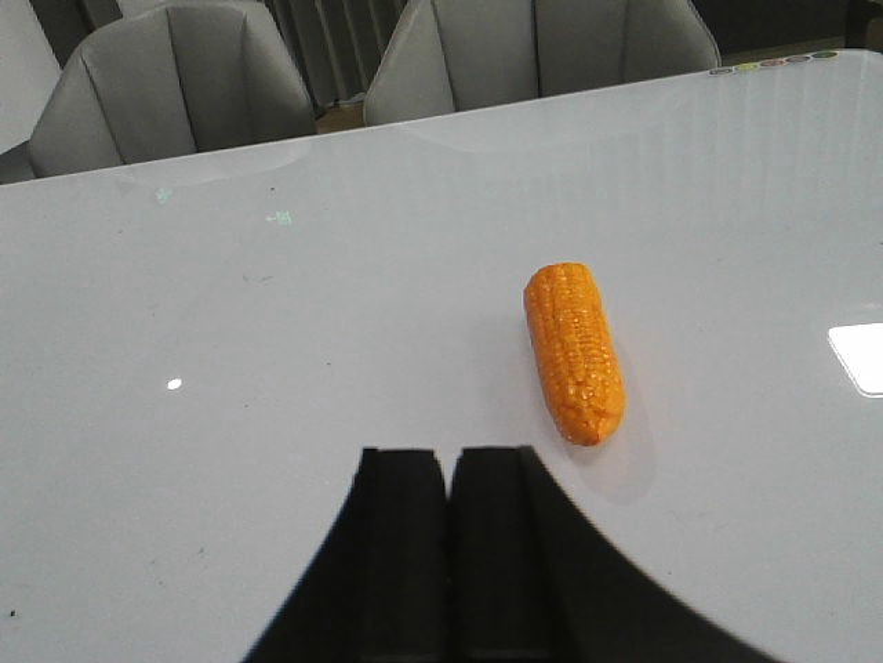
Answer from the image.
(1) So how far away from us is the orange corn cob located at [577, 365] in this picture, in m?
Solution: It's about 0.332 m away.
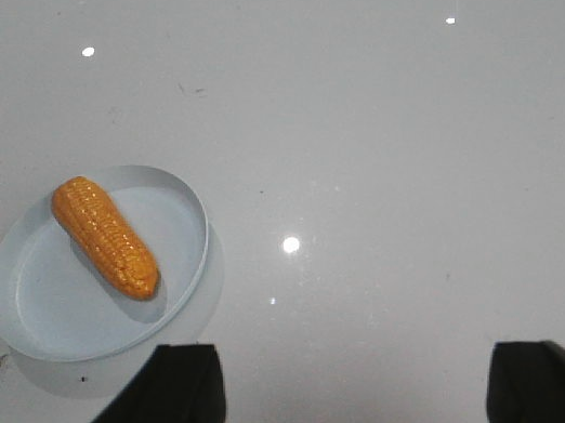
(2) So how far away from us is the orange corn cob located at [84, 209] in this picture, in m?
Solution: It's about 0.437 m away.
